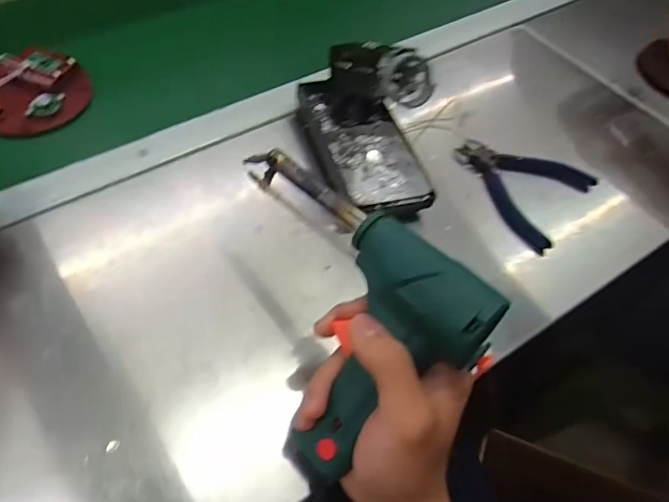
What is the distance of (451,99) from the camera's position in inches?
21.73

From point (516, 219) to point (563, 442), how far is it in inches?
37.71

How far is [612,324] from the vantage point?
41.77 inches

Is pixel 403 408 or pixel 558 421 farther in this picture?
pixel 558 421

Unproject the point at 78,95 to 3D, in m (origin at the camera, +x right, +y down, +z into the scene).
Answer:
(-0.260, -0.158, 0.455)

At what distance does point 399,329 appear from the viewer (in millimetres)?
266

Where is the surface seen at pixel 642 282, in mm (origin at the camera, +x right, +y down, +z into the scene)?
(548, 61, 995)

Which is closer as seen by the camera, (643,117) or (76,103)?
(76,103)

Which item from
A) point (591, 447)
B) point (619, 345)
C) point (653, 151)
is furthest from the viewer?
point (591, 447)

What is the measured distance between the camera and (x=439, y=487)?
276 mm

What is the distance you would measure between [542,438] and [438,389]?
1152 mm

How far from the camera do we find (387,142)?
1.583 feet

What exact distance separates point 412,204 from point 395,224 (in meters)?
0.149

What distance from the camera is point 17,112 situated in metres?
0.421

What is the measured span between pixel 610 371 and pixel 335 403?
0.978 m

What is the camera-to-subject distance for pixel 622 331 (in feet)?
3.404

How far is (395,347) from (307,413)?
66mm

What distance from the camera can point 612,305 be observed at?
1.054 metres

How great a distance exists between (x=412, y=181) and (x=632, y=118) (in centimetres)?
30.5

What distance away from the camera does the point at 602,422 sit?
1119 mm

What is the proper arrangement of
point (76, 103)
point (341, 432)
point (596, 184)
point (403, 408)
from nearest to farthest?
point (403, 408) → point (341, 432) → point (76, 103) → point (596, 184)

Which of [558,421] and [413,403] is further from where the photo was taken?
[558,421]

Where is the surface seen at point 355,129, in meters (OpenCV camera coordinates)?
(0.015, -0.114, 0.471)
